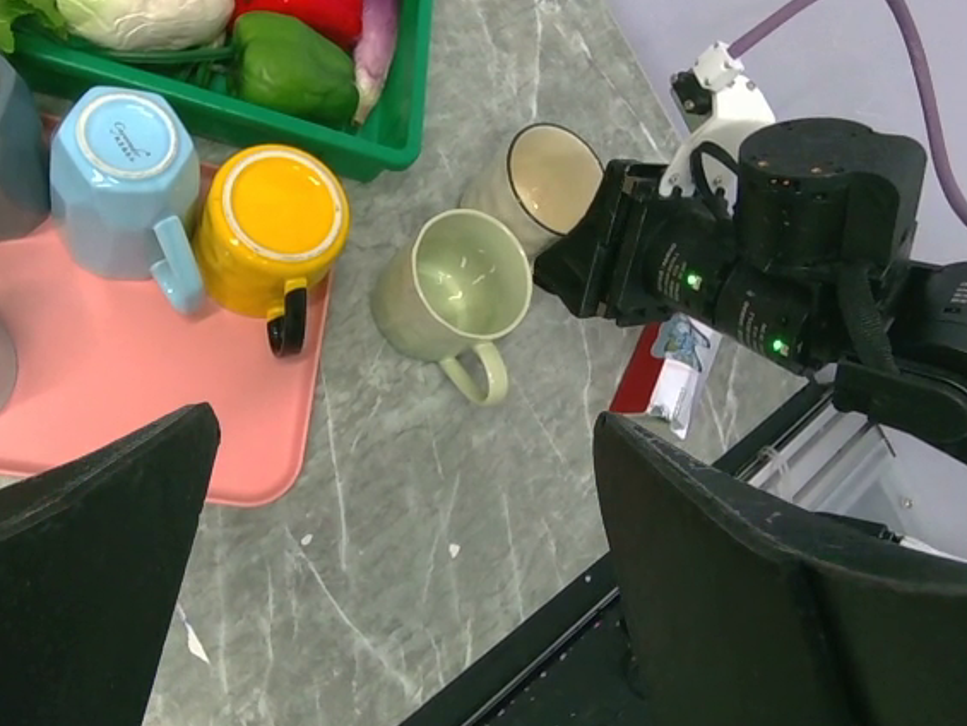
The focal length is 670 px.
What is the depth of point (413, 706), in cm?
43.8
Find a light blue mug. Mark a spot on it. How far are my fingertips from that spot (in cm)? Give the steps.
Where the fingertips would meet: at (402, 423), depth ≈ 14.9 cm
Light blue mug: at (125, 163), depth ≈ 33.2 cm
Forward = object depth − fingertip depth = 33.2 − 14.9 = 18.3 cm
Right of the fingertips ≈ -14.5 cm
Down from the fingertips ≈ -10.7 cm
Distance = √(forward² + right² + down²) = √(18.3² + (-14.5)² + (-10.7)²) = 25.7 cm
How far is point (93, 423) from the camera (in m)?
0.40
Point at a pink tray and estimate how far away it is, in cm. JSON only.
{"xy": [110, 357], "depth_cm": 41.0}
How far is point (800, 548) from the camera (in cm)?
7.4
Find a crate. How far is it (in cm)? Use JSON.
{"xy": [387, 142], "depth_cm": 50.1}
